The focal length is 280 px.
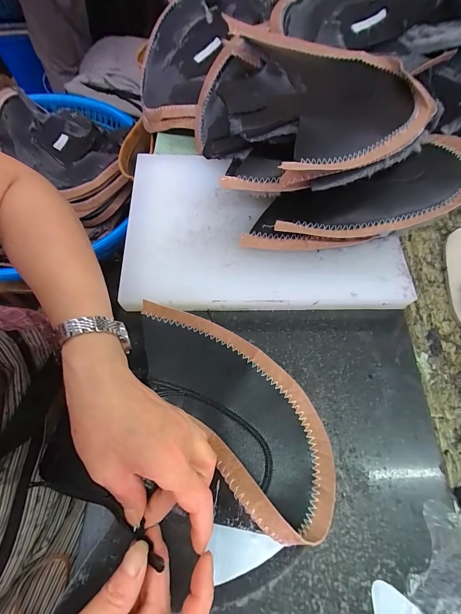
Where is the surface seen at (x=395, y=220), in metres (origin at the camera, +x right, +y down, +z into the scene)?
(0.166, -0.087, 0.285)

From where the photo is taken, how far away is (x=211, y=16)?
1.599ft

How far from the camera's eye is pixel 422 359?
12.59 inches

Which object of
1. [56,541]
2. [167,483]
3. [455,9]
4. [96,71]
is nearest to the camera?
[167,483]

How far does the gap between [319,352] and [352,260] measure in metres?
0.105

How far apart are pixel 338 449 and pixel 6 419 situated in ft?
1.013

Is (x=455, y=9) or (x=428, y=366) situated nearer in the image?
(x=428, y=366)

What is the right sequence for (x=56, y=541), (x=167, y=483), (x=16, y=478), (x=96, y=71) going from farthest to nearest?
(x=96, y=71) → (x=56, y=541) → (x=16, y=478) → (x=167, y=483)

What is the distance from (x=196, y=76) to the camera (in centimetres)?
43.5

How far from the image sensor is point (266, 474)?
9.09 inches

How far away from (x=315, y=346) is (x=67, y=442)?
0.785 ft

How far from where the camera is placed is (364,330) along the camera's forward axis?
30.2 cm

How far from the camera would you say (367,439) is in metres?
0.258

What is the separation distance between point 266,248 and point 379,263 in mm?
122

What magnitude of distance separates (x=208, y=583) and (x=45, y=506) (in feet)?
0.663

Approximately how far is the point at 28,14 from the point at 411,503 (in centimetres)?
159.6

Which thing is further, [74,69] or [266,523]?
[74,69]

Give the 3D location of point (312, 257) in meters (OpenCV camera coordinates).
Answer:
(0.087, -0.052, 0.300)

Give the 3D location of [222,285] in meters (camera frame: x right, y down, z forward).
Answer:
(-0.008, -0.022, 0.283)

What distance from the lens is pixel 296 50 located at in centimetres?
37.1

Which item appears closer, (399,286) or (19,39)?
(399,286)

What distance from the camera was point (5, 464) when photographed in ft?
0.837

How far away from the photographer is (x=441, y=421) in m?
0.294
